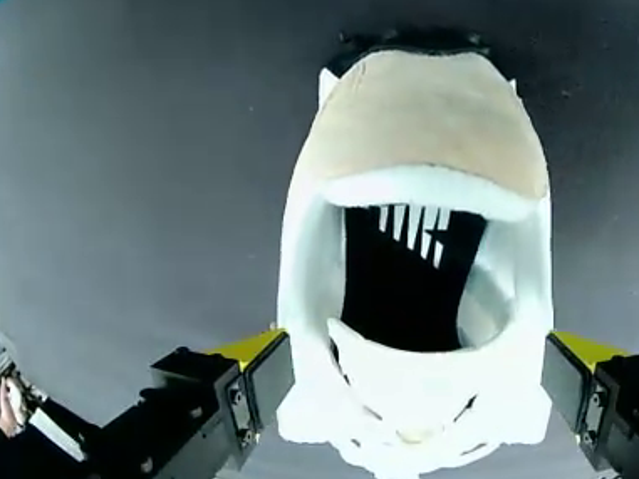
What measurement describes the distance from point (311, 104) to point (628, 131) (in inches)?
7.00

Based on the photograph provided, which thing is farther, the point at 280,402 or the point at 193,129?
the point at 193,129

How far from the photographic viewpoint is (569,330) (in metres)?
0.206

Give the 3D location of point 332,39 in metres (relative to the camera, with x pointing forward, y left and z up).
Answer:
(0.149, -0.002, 0.094)

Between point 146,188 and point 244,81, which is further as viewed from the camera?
point 146,188

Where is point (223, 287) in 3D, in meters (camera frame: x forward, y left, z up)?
(0.237, 0.067, -0.033)

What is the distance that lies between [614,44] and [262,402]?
0.225 meters

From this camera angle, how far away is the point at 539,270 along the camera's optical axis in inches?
3.66

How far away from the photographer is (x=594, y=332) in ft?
0.670

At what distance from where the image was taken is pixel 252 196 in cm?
19.9

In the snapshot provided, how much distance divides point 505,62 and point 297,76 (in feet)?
0.338

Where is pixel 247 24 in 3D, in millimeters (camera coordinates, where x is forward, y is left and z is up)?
(153, 44, 105)

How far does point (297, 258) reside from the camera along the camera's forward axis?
10.9cm

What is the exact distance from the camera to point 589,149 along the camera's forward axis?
0.476 ft

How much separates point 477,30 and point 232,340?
10.28 inches

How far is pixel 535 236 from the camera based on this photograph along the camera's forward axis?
90mm

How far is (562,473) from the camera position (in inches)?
13.37

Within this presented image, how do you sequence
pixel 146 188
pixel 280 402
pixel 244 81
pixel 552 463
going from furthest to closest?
pixel 552 463 → pixel 146 188 → pixel 244 81 → pixel 280 402

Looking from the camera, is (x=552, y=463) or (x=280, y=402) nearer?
(x=280, y=402)

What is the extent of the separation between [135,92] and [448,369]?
21.8 centimetres

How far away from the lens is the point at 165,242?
0.753 ft

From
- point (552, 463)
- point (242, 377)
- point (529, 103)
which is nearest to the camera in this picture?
point (242, 377)

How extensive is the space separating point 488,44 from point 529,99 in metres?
0.035
